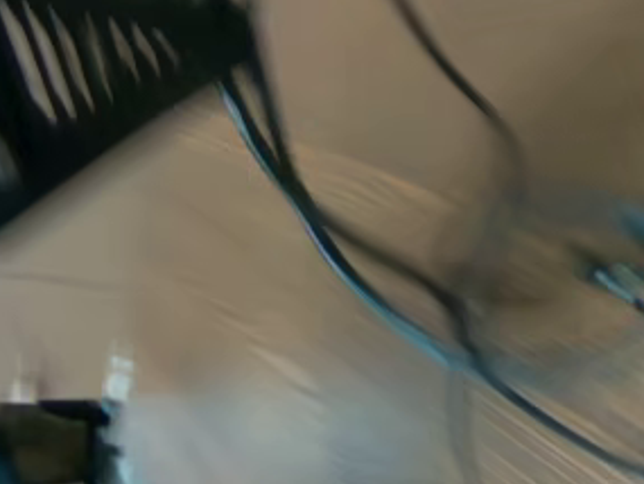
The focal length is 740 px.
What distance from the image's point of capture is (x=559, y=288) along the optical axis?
34.9cm

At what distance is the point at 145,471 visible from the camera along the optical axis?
85.8cm

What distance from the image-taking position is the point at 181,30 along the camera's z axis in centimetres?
18.2

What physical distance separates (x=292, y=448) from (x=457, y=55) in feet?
1.034

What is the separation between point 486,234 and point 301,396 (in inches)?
9.07

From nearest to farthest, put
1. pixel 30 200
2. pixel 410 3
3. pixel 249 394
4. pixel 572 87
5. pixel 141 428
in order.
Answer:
1. pixel 30 200
2. pixel 572 87
3. pixel 410 3
4. pixel 249 394
5. pixel 141 428

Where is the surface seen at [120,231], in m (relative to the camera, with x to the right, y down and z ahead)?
(-0.233, -0.010, 0.932)

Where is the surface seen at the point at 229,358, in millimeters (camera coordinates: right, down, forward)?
(-81, 106, 685)

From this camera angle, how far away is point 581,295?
33.5 cm

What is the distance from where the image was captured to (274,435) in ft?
1.951

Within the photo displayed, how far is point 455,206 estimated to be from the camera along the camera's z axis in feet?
1.400

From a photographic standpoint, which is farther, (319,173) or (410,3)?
(319,173)

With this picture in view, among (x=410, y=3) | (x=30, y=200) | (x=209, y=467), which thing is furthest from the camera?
(x=209, y=467)

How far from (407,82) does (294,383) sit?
243 millimetres

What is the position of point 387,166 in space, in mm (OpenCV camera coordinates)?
(45, -50, 494)

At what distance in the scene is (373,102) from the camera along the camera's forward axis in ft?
1.697

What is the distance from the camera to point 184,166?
33.09 inches

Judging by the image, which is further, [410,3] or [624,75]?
[410,3]

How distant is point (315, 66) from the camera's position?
600mm

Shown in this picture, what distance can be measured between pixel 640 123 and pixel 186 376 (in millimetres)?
569

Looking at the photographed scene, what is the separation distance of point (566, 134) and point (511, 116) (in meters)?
0.044

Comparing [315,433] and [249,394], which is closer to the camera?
[315,433]

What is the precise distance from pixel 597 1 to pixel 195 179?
0.526m
